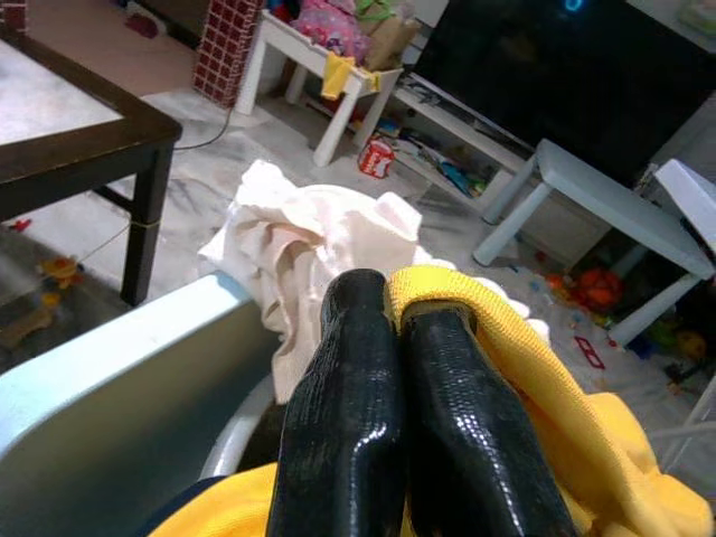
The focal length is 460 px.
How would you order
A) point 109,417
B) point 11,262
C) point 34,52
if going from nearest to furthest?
point 109,417
point 34,52
point 11,262

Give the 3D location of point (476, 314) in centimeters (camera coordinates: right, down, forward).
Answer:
(2.0, 0.8, 8.1)

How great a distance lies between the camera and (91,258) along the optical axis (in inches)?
40.41

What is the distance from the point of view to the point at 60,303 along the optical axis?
3.013ft

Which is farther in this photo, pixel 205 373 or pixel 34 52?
pixel 34 52

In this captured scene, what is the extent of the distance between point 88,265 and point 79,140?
46.1 cm

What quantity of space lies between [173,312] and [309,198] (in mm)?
102

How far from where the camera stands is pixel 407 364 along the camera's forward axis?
69mm

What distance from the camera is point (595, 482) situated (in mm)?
94

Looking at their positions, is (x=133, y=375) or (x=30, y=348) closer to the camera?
(x=133, y=375)

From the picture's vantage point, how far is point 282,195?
0.896 feet

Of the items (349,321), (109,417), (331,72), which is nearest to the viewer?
(349,321)

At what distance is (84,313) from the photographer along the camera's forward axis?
925 mm

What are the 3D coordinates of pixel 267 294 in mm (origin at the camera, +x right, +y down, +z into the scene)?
(-56, 15, 267)

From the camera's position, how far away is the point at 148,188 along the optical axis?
2.654 ft

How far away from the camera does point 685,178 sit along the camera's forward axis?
33.01 inches

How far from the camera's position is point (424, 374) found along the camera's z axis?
0.064m

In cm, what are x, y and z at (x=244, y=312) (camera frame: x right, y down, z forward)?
(-7.1, 2.6, 27.1)

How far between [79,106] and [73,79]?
0.085 meters

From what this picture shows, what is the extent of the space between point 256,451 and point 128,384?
0.092 meters

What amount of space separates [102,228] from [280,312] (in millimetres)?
1021

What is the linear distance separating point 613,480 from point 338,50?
5.704ft

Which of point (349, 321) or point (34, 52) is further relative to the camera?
point (34, 52)
